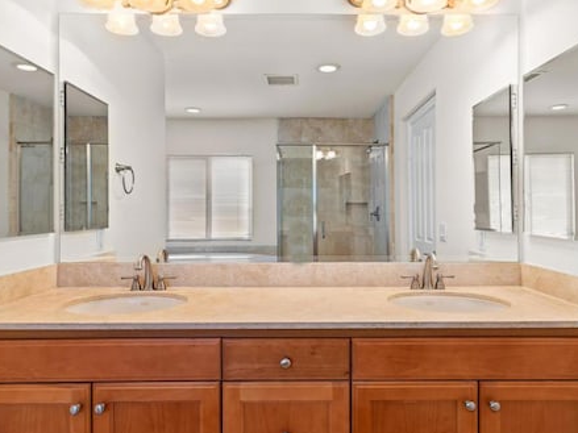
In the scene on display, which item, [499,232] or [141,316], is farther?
[499,232]

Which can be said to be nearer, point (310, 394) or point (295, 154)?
point (310, 394)

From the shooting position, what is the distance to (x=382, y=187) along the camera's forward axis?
207cm

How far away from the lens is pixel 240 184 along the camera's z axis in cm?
208

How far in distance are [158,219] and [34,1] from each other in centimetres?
103

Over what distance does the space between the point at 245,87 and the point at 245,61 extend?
0.12 metres

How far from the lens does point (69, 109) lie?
6.86 feet

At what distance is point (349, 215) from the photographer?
209 cm

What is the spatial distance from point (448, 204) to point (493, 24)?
2.71 feet

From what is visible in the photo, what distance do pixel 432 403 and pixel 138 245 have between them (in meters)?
1.39

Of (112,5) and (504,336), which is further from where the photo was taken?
(112,5)

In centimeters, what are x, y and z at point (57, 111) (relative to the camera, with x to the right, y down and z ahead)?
(-103, -47, 207)

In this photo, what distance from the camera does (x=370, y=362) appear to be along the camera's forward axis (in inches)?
58.8

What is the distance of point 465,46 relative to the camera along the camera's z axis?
6.68 feet

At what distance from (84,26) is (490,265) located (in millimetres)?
2112

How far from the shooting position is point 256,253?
82.8 inches

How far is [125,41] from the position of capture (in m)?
2.09

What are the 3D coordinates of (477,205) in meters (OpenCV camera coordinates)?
(0.86, -0.05, 2.08)

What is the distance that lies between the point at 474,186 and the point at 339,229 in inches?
25.5

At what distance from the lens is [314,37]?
81.6 inches

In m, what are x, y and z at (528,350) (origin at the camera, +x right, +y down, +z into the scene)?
(0.77, 0.43, 1.48)
